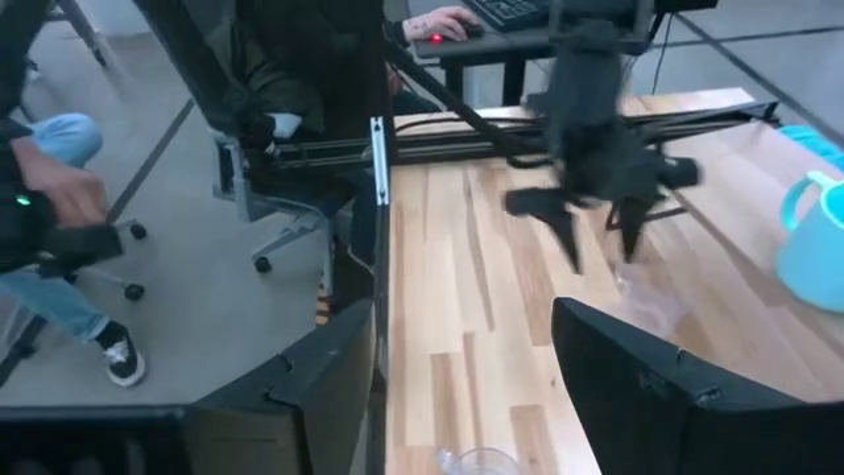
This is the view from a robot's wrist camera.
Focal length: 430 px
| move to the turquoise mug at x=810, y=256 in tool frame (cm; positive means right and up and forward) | [32.0, -8.6, 24.0] |
